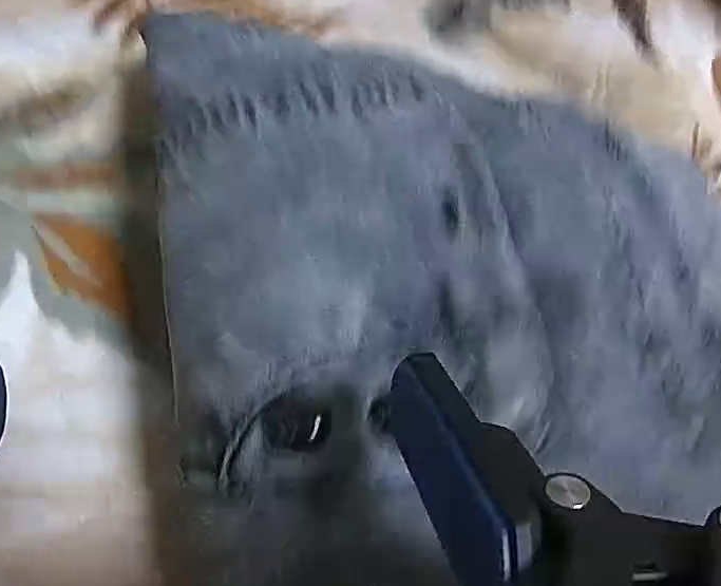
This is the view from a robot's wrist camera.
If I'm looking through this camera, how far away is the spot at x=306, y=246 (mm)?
165 millimeters.
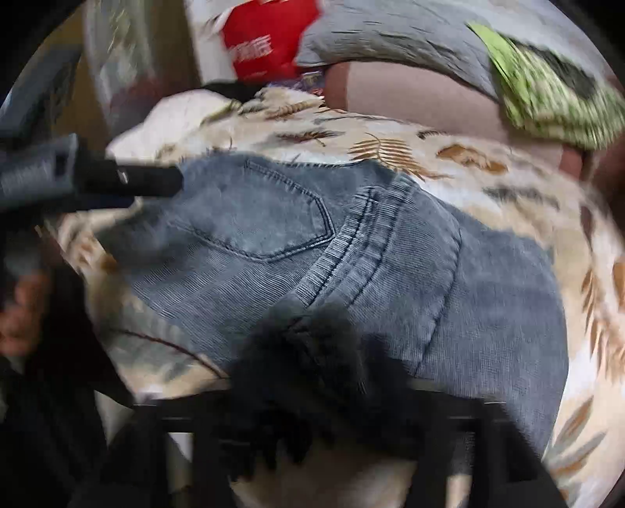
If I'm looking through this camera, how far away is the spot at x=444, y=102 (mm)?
424 millimeters.
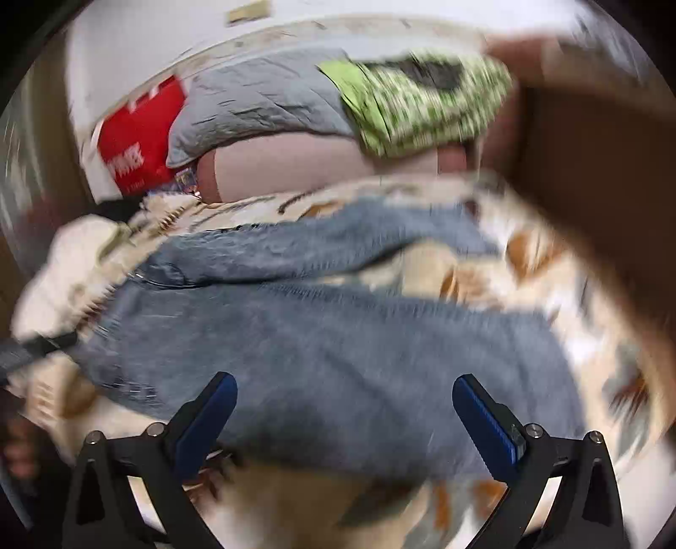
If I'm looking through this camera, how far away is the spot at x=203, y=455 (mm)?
67 millimeters.
